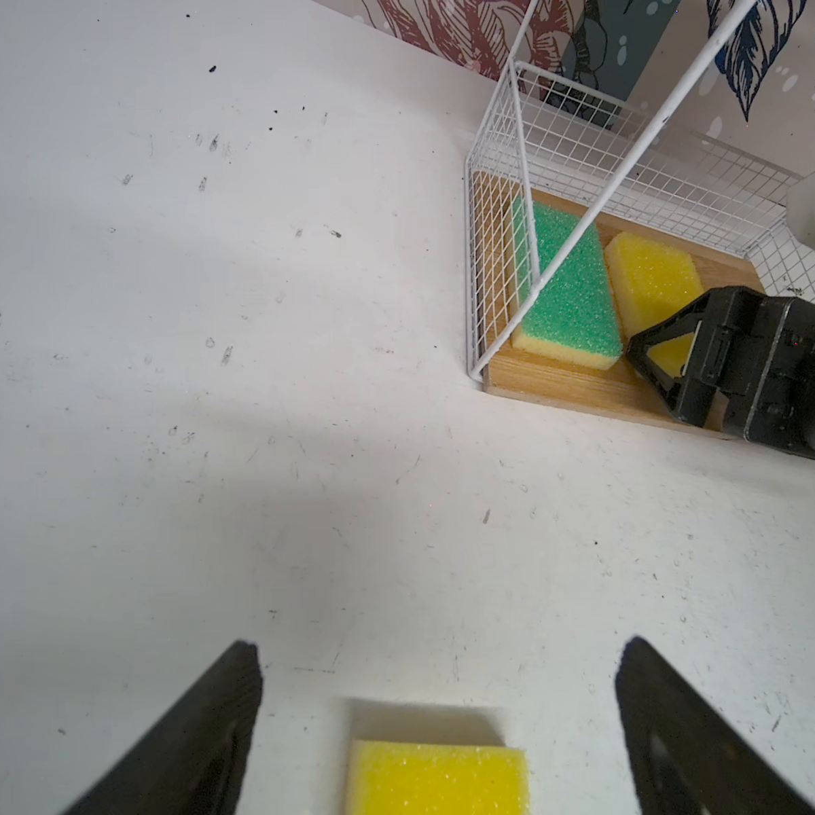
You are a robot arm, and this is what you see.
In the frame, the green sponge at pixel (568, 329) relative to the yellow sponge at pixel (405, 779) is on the right.
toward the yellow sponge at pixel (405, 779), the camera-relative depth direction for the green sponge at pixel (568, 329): closer
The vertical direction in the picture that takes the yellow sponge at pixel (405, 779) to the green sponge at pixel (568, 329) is up.
